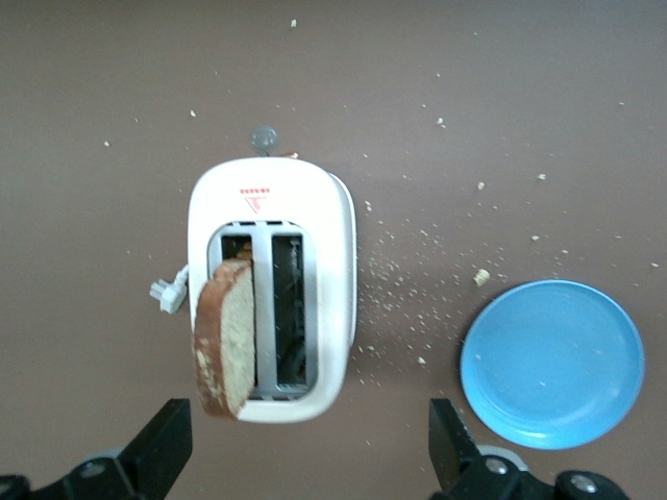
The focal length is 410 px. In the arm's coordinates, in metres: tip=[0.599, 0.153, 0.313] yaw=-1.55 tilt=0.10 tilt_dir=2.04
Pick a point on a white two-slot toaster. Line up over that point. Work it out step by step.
White two-slot toaster: pixel (334, 302)
Spot straight below the gripper: (343, 304)
Error right in the image ≈ -0.007 m
Error up in the image ≈ 0.002 m
Image right, in the arm's axes = (cos(yaw), sin(yaw)) = (cos(-1.55), sin(-1.55)) = (0.021, -1.000)
Image up, in the arm's axes = (-sin(yaw), cos(yaw)) = (1.000, 0.021)
Move = error right × image right + error up × image up = -0.007 × (0.021, -1.000) + 0.002 × (1.000, 0.021) = (0.002, 0.007) m
New position = tip + move = (0.599, 0.153) + (0.002, 0.007) = (0.601, 0.160) m
Length of the move = √(0.002² + 0.007²) = 0.007 m
Lined up before the move (within 0.02 m)? 0.007 < 0.02, so yes
